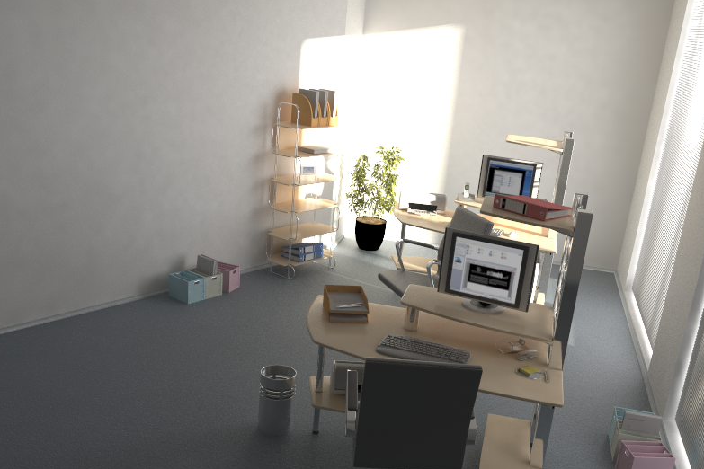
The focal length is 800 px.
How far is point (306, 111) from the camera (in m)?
7.030
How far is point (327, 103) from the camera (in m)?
7.255
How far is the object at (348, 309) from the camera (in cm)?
461.5
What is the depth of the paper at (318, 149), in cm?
732.7
